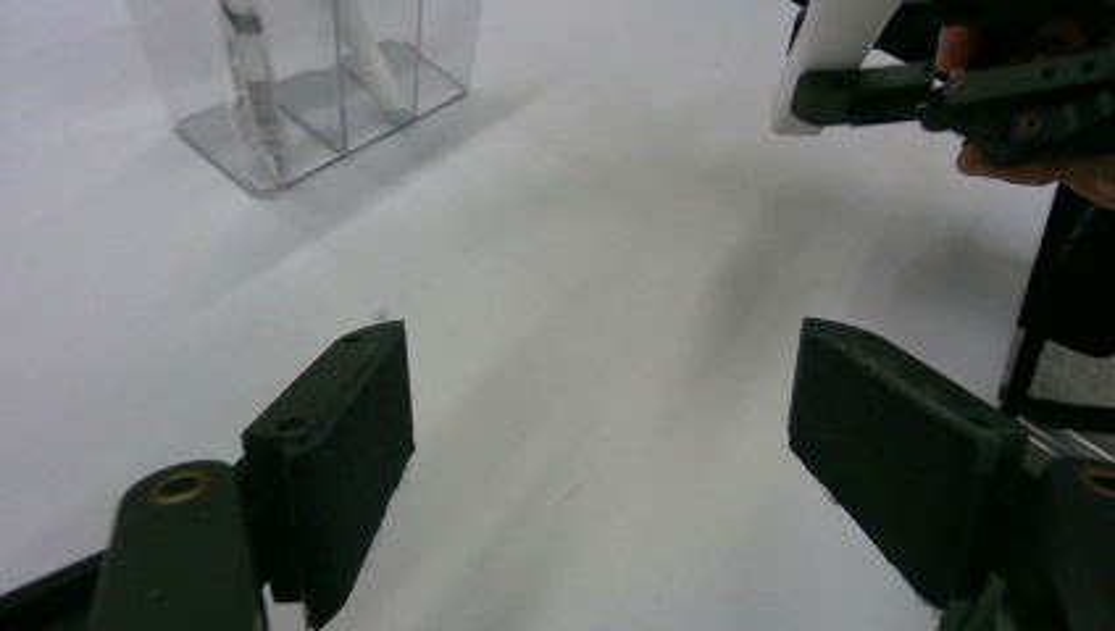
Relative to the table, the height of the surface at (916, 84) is 10.5 cm.
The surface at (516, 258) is 0.0 cm above the table.
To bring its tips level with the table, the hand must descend 8.8 cm.
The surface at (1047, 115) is 11.3 cm above the table.
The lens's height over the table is 17.8 cm.
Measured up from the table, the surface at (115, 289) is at 0.0 cm.
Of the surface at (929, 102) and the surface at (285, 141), the surface at (929, 102) is higher.
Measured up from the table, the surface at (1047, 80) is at 11.9 cm.
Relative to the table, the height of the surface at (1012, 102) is 11.2 cm.
